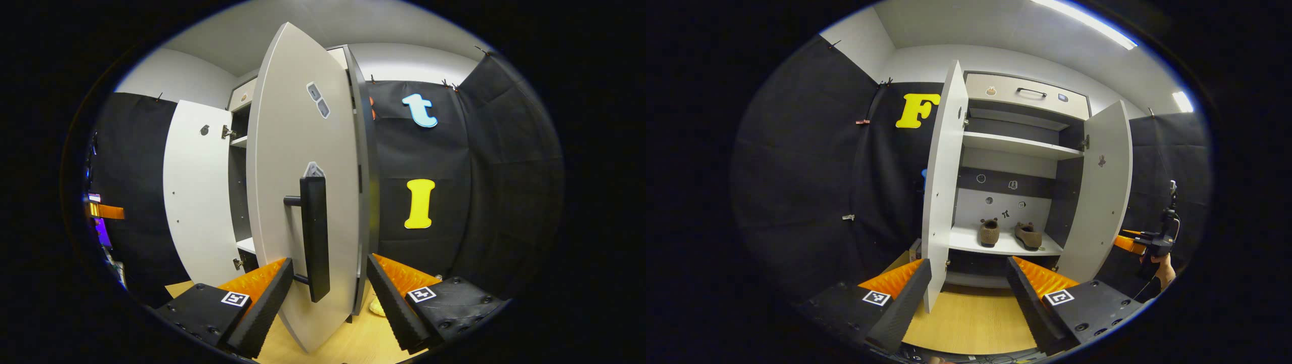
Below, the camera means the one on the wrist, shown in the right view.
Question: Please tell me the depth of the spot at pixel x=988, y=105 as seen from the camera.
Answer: Approx. 58.4 cm

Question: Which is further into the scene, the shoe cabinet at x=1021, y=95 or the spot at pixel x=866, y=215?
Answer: The spot at pixel x=866, y=215

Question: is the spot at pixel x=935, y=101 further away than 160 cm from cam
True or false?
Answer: False

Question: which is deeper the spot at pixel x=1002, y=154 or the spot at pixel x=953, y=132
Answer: The spot at pixel x=1002, y=154

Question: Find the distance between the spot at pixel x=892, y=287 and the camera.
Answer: Approx. 8.6 cm

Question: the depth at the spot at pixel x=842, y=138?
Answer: Approx. 74.2 cm

